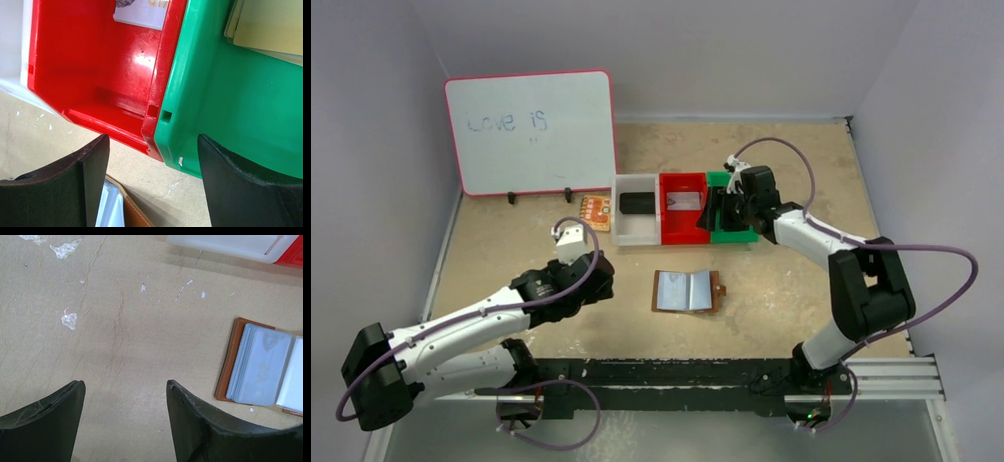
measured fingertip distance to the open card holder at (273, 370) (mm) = 204
